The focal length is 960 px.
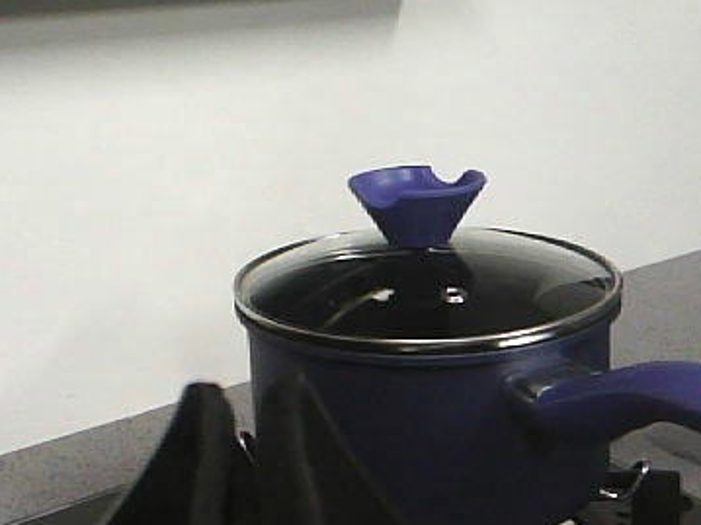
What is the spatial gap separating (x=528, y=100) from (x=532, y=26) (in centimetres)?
6.2

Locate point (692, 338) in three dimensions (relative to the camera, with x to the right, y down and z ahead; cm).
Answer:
(25.0, 5.4, 75.2)

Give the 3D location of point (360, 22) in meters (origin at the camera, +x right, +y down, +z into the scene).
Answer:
(0.008, -0.179, 0.705)

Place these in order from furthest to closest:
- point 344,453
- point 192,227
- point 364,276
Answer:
point 192,227
point 364,276
point 344,453

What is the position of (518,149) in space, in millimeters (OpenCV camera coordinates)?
(141, -96, 823)

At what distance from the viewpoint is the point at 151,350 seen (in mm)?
667

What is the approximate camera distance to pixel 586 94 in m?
0.857

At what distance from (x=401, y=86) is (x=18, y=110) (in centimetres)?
29.7

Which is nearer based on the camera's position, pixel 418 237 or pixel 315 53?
pixel 418 237

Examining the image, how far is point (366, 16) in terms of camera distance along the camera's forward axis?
708 mm

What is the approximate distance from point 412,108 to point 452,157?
0.058m

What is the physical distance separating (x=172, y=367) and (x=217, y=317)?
0.048m

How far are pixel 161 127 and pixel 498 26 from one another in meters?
0.307

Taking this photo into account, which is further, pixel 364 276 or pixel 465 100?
pixel 465 100

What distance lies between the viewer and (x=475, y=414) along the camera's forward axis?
1.255ft

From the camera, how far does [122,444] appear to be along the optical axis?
0.615 meters

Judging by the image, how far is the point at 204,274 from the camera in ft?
2.228

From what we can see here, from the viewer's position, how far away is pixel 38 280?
0.611 meters

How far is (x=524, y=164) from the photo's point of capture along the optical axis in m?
0.829

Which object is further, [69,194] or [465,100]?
[465,100]

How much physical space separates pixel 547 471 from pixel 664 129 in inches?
23.75

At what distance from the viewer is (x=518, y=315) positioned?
0.392 meters

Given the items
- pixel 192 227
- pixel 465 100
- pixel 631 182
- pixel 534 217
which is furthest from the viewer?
pixel 631 182
